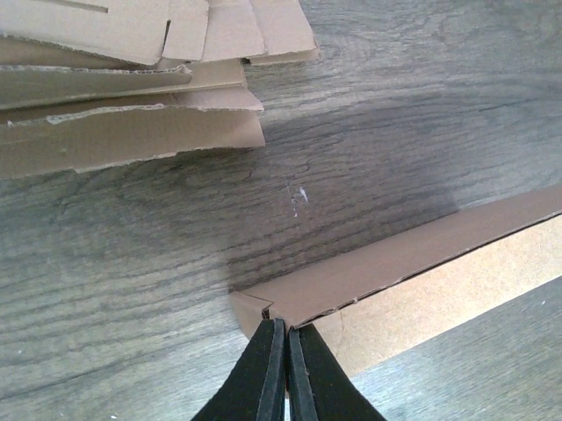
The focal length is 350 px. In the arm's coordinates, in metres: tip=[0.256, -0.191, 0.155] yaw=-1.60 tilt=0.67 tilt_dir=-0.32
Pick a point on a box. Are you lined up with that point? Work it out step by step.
Box: at (434, 309)
Spot straight below the gripper: (241, 308)
Offset right in the picture ≈ 0.055 m
Offset up in the picture ≈ 0.006 m
Picture right, in the arm's axes = (cos(yaw), sin(yaw)) = (cos(-1.60), sin(-1.60)) = (-0.029, -1.000)
Picture up, in the arm's axes = (-sin(yaw), cos(yaw)) = (1.000, -0.029)
Move = offset right * picture right + offset up * picture up = 0.055 * (-0.029, -1.000) + 0.006 * (1.000, -0.029) = (0.004, -0.055) m
Goal = tip + move = (0.256, -0.191) + (0.004, -0.055) = (0.260, -0.246) m
Length of the move = sqrt(0.004^2 + (-0.055)^2) = 0.055 m
Lined up (within 0.02 m)? 0.055 >= 0.02, so no
